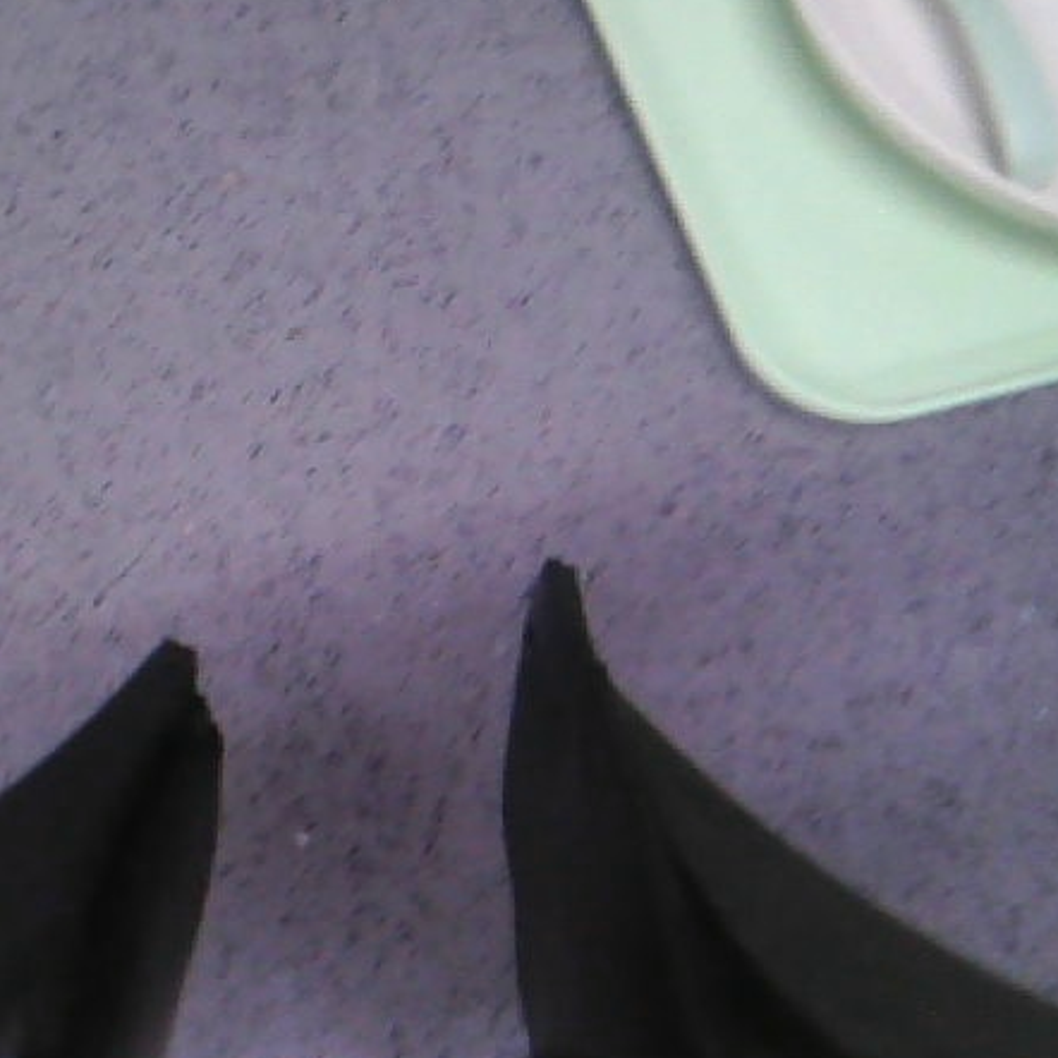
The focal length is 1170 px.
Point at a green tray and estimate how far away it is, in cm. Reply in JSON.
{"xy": [877, 293], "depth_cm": 32.5}
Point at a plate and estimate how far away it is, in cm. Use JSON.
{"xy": [877, 29], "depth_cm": 35.4}
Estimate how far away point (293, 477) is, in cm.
31.5
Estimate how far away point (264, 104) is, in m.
0.360
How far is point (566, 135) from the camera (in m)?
0.352
